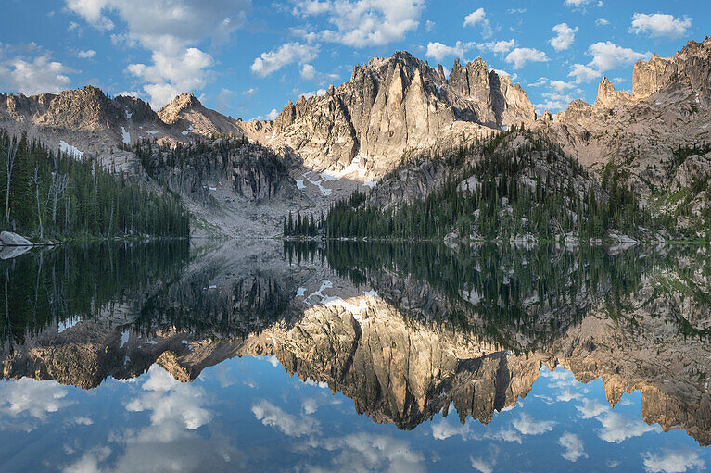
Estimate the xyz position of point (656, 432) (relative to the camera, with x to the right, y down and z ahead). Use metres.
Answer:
(7.04, 4.59, 10.65)

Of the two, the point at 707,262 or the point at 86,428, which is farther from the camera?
the point at 707,262

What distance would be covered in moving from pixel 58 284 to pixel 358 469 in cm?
3291

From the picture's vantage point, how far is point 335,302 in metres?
33.7

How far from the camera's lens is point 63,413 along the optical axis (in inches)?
456

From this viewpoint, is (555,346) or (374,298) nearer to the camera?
(555,346)

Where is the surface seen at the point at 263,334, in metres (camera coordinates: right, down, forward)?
(-4.12, 4.50, 21.97)

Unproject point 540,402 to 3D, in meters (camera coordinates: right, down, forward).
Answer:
(5.29, 4.71, 13.15)

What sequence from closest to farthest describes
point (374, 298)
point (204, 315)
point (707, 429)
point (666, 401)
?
point (707, 429) → point (666, 401) → point (204, 315) → point (374, 298)

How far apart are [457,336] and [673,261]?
230 feet

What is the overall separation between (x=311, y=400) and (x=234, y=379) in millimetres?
3271

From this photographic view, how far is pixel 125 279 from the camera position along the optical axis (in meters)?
41.6

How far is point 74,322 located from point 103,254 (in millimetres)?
59278

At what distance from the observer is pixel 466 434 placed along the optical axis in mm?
10835

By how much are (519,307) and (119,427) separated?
22.7 m

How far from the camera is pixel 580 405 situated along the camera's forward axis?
12.8 m

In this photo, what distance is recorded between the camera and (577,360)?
16.6 m

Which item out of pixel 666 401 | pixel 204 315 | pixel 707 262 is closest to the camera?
pixel 666 401

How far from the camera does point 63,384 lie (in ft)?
45.7

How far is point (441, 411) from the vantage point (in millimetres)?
12359

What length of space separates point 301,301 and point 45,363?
19.6 metres

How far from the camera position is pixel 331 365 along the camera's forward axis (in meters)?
17.3

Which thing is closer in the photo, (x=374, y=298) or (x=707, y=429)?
(x=707, y=429)
